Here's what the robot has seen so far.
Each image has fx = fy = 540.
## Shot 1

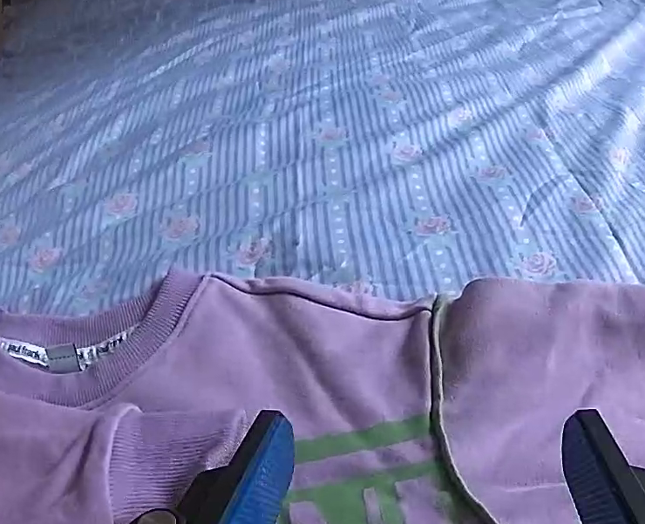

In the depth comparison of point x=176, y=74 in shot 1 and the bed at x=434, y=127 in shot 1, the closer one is the bed at x=434, y=127 in shot 1.
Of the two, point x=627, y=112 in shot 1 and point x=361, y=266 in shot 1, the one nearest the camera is point x=361, y=266 in shot 1.
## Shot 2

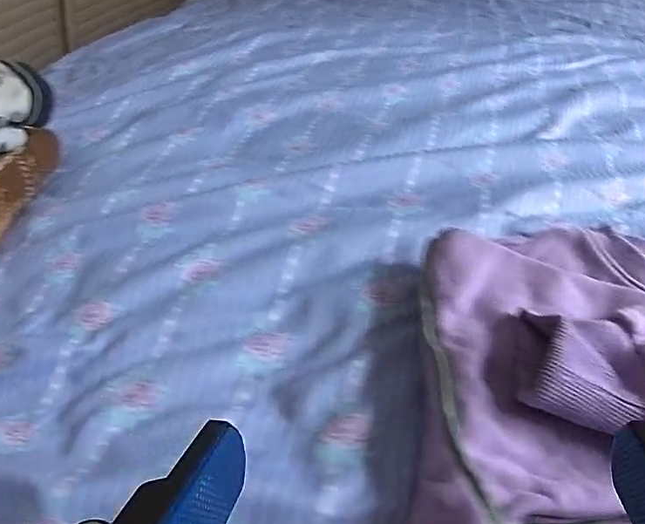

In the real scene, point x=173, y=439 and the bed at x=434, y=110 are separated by thirty-seven centimetres, point to point.
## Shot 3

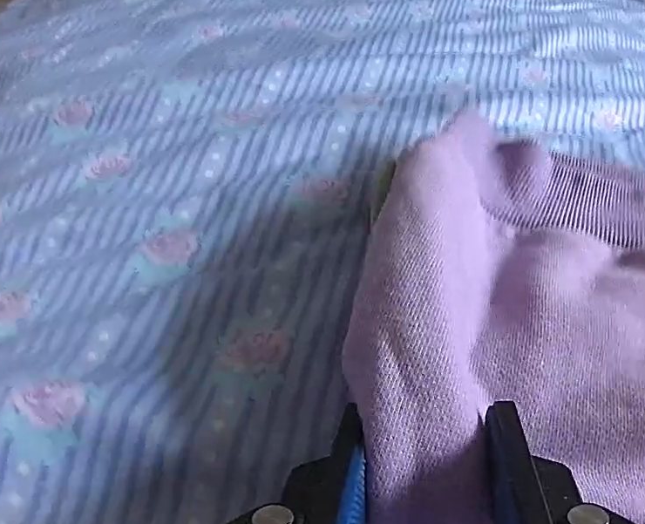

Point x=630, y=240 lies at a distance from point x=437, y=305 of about eleven centimetres.
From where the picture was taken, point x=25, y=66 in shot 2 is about thirty-seven centimetres away.
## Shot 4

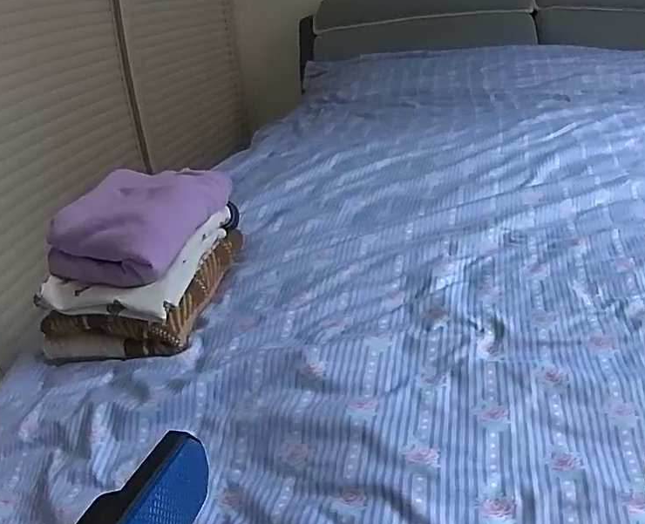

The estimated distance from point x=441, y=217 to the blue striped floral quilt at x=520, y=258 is fourteen centimetres.
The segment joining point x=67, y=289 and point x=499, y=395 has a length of forty-seven centimetres.
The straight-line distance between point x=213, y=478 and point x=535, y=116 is one hundred one centimetres.
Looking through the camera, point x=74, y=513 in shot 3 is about twelve centimetres away.
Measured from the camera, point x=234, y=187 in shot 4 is one hundred one centimetres away.
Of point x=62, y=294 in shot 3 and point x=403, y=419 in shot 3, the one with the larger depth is point x=62, y=294 in shot 3.
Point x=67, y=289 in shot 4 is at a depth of fifty-six centimetres.
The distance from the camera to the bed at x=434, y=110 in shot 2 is forty-seven centimetres.
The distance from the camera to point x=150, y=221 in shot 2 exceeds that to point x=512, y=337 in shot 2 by eleven centimetres.
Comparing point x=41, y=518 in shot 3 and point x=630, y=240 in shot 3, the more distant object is point x=630, y=240 in shot 3.
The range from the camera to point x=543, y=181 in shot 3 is twenty-one centimetres.
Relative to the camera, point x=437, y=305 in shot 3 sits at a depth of thirteen centimetres.
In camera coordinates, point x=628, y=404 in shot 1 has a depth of twenty-one centimetres.
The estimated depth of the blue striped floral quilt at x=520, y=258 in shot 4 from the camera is fifty-seven centimetres.
